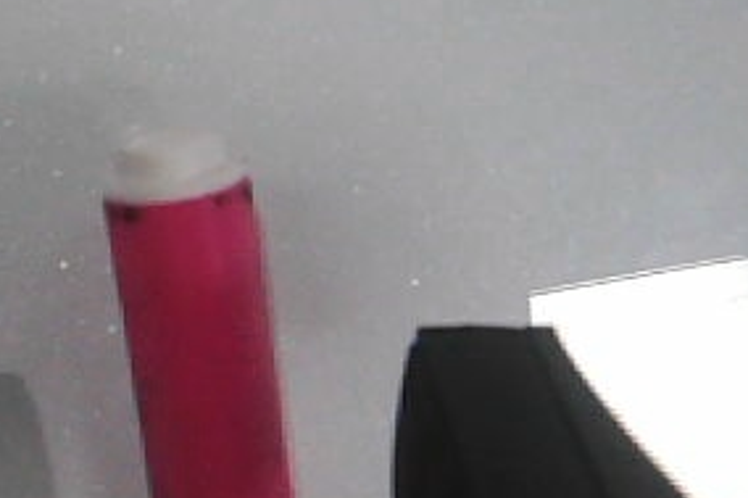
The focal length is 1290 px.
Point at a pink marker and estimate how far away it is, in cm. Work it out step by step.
Location: (180, 201)
Endpoints: (150, 481), (288, 459)
Apparent span = √((288 − 150)² + (481 − 459)²) = 140 px
Physical span ≈ 1.5 cm
Distance = focal length × physical span / apparent span = 1290 × 1.5 / 140 = 13.8 cm
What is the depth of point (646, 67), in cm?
14.9
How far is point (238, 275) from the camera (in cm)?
13.4
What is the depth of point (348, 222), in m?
0.148
